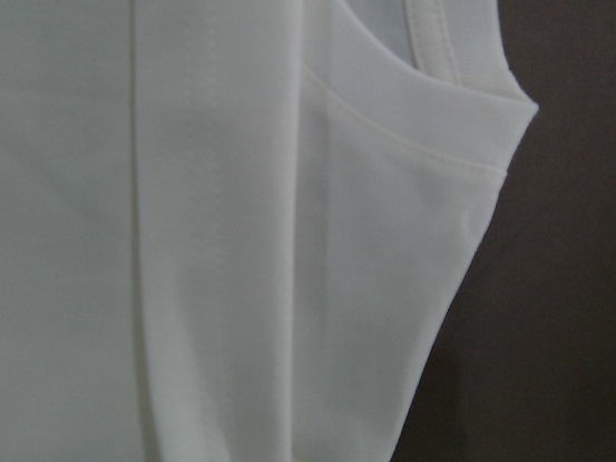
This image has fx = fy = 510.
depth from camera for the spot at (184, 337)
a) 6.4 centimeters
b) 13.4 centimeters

b

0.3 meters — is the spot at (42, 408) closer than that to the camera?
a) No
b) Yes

b

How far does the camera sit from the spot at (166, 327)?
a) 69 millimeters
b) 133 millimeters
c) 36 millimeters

b

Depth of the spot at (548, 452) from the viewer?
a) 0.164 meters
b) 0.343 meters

a

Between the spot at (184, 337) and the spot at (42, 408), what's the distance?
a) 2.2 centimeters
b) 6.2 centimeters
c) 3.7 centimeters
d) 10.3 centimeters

c

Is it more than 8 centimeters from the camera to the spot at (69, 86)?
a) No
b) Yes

b

